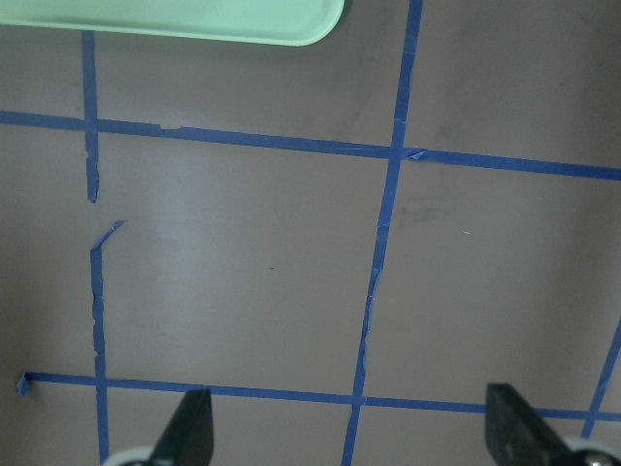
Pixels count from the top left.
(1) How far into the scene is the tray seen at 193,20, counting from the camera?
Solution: 33 centimetres
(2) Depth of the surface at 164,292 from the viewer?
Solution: 40 centimetres
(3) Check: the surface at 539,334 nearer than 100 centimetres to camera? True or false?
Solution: True
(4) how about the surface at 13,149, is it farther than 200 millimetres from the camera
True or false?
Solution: True
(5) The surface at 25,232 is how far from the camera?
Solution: 38 centimetres
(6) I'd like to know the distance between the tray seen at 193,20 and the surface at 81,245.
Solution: 21 centimetres
